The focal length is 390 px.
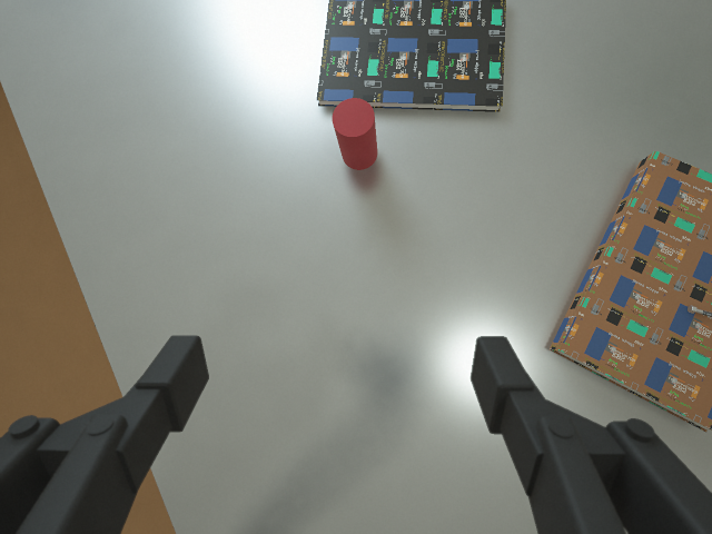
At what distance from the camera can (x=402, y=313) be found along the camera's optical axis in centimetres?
41.2

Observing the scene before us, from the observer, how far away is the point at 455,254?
1.370ft

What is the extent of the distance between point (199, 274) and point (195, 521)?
252mm

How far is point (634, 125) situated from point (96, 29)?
67.1 centimetres

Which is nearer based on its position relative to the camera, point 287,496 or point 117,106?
point 287,496

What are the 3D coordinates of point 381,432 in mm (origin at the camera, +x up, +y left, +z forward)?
(-166, -25, 392)

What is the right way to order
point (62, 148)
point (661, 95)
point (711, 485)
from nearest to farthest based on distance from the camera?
1. point (711, 485)
2. point (661, 95)
3. point (62, 148)

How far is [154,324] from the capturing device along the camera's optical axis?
17.14 inches

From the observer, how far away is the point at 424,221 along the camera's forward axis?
427 mm

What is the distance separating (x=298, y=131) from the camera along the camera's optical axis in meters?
0.461

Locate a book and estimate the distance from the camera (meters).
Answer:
(651, 294), 0.367 meters

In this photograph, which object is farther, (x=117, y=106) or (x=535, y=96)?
(x=117, y=106)

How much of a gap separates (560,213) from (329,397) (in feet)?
1.017

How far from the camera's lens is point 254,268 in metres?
0.436

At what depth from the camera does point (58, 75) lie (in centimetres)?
50.9

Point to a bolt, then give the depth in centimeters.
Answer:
(701, 312), 35.6 centimeters

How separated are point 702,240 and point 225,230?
485 millimetres

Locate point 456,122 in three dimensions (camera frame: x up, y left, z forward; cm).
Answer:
(16.4, -11.4, 44.5)

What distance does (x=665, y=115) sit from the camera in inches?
16.66

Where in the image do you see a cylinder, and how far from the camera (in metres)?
[356, 132], 0.373 metres
